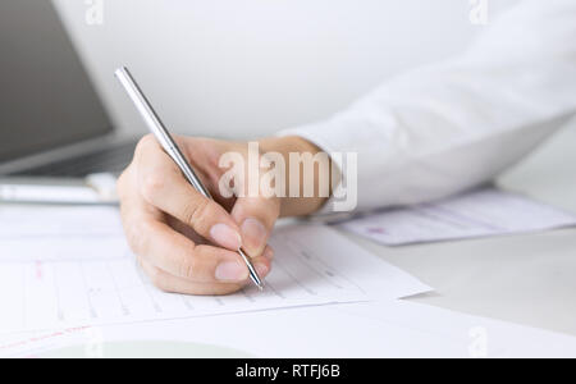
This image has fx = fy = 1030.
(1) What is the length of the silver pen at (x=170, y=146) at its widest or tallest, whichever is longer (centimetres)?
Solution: It measures roughly 13 cm.
